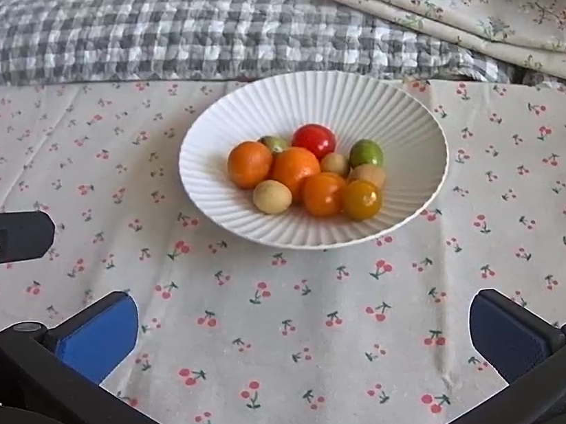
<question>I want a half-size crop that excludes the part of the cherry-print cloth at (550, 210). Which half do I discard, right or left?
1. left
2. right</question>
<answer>2</answer>
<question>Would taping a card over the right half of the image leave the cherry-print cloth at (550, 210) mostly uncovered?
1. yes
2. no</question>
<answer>2</answer>
